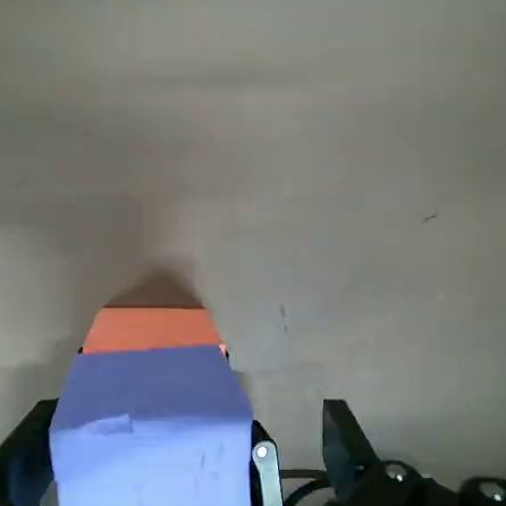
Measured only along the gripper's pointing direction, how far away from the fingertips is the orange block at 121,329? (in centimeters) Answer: 4.3 cm
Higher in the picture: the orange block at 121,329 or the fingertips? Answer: the orange block at 121,329
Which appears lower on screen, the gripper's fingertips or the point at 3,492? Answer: the point at 3,492
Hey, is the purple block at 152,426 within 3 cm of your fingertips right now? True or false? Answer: false
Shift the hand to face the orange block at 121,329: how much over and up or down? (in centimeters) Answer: 3.6 cm to the left and 1.4 cm up
